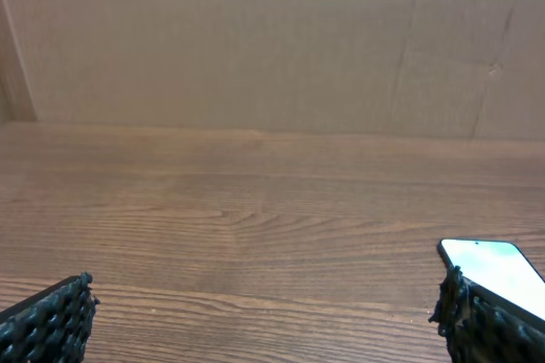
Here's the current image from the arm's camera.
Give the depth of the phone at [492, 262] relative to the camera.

322 mm

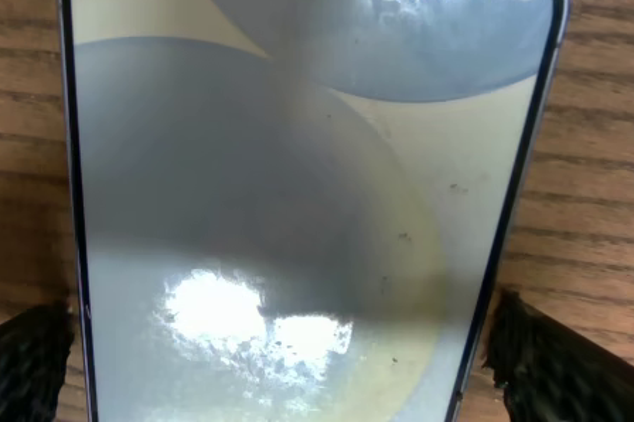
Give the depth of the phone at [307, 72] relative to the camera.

75 mm

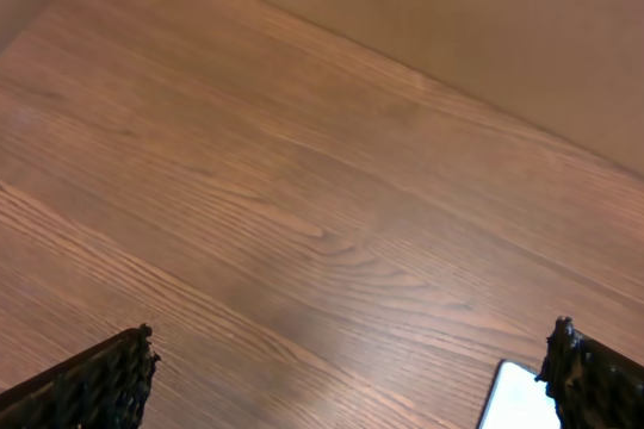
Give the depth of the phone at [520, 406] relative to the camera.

395 mm

